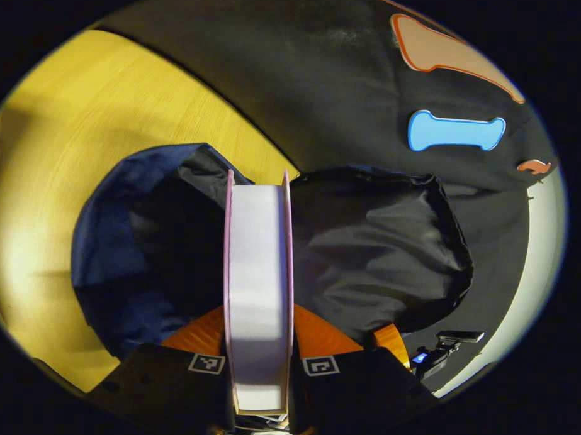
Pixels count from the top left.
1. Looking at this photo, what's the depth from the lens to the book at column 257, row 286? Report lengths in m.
Estimated at 0.096m.
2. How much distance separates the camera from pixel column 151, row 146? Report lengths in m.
0.188m.
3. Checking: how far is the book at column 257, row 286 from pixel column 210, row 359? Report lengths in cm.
It's about 4.8cm.
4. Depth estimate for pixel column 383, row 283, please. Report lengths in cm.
Estimated at 18.3cm.
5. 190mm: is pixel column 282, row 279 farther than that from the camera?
Nope.
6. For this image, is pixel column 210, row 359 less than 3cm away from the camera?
Nope.
